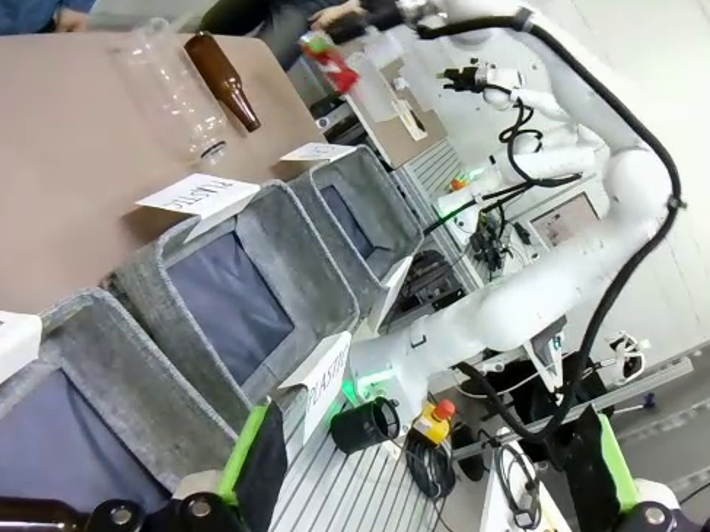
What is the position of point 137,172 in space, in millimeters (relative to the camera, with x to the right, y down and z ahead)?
(-290, -128, 657)

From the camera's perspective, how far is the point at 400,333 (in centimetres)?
102.2

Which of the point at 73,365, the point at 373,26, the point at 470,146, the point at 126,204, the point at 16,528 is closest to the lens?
the point at 16,528

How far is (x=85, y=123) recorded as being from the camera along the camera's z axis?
61.5 centimetres

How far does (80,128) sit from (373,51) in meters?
1.771

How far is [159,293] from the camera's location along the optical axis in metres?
0.473

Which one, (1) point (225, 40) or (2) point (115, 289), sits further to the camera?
(1) point (225, 40)

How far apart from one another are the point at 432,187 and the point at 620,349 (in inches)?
39.65

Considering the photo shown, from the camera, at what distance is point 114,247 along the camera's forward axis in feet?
1.886

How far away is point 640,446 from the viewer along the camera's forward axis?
9.598 feet

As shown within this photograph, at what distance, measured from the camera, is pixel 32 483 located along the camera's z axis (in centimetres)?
35.4

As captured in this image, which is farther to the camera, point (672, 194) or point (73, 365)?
point (672, 194)

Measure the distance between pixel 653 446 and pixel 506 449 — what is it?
235.3 cm

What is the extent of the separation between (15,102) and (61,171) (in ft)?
0.360

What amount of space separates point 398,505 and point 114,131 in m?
0.821

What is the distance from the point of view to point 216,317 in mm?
635

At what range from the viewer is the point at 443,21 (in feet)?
2.727

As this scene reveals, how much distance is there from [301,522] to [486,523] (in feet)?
1.612

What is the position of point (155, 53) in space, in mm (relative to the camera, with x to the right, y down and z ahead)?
(-322, -344, 761)

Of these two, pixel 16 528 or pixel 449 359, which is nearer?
pixel 16 528

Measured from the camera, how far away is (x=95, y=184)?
23.26 inches

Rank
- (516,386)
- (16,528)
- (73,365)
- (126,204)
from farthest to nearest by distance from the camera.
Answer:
(516,386) → (126,204) → (73,365) → (16,528)

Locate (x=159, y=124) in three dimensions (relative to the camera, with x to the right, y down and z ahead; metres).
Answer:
(-0.292, -0.214, 0.734)
